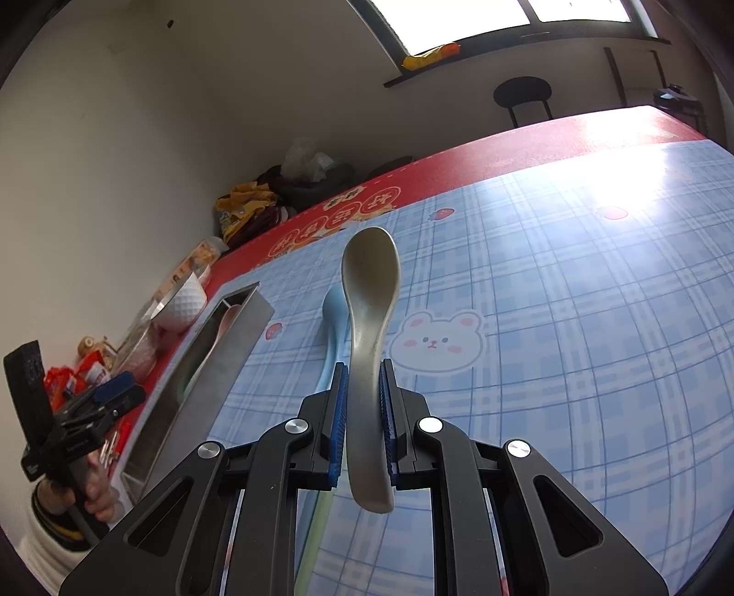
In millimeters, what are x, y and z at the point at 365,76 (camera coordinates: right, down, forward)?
(16, -945, 892)

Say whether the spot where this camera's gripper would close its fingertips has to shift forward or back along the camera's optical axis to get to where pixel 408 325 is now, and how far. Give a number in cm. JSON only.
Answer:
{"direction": "forward", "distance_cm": 7.0}

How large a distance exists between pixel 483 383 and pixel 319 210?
20.16 inches

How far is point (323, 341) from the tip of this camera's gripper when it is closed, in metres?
0.116

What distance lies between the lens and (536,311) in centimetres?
14.7

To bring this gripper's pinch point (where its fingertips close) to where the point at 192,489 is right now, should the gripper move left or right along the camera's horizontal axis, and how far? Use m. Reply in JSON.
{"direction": "left", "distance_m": 0.042}

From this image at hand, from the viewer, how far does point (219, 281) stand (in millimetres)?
608

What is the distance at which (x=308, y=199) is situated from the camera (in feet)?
3.334

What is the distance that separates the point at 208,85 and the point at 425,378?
1.664m

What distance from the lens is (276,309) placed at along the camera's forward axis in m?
0.335

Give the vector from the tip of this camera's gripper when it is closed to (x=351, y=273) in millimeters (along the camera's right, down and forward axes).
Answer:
(-7, -53, 26)

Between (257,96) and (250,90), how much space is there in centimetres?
6.0

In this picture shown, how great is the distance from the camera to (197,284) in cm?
53.5

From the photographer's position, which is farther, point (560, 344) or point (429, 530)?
point (560, 344)

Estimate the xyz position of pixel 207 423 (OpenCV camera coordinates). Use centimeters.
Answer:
(-15.0, 11.6, 22.9)

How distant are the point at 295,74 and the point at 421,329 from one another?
1.318 m

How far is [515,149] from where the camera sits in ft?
1.044

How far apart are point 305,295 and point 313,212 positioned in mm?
334

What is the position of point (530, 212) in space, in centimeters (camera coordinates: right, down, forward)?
(15.0, -8.2, 21.1)

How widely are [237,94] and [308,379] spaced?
4.859 ft

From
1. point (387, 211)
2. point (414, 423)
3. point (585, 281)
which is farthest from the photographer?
point (387, 211)

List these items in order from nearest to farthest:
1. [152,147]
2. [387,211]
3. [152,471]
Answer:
[152,471]
[387,211]
[152,147]

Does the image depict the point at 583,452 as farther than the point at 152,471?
No

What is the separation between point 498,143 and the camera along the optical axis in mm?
362

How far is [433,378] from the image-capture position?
0.157 meters

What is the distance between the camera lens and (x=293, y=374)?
0.227 meters
